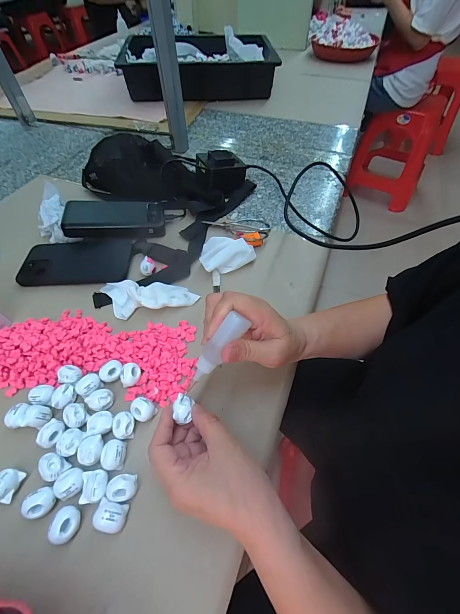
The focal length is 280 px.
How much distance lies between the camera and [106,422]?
0.283m

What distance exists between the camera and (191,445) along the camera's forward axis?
10.66 inches

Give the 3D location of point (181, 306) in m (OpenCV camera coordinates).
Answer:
(-0.066, 0.000, 0.382)

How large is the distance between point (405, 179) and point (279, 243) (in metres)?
1.669

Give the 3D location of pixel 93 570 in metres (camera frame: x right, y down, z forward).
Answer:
(-0.111, 0.215, 0.230)

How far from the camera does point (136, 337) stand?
0.357m

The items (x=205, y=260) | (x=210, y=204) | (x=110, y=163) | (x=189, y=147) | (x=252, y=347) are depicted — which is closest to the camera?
(x=252, y=347)

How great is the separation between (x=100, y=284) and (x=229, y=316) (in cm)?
26.1

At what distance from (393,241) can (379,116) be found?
1.689 m

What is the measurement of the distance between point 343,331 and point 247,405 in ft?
0.452

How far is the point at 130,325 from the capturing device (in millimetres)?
374

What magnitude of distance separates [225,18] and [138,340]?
74.25 inches

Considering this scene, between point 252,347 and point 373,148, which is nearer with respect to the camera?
point 252,347

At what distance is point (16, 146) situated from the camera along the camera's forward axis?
27.68 inches

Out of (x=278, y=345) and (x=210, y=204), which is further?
(x=210, y=204)

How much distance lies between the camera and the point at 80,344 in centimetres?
34.6

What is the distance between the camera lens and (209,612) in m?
0.219

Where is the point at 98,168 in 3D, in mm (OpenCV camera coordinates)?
(-264, -278, 567)

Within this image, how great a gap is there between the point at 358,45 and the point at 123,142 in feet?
3.569

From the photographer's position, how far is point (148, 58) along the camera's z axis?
939 mm

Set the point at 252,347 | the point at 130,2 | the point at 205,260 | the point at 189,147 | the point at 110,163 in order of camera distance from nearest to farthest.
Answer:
the point at 252,347, the point at 205,260, the point at 110,163, the point at 189,147, the point at 130,2

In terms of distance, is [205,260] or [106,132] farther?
[106,132]

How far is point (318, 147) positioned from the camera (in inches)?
26.81
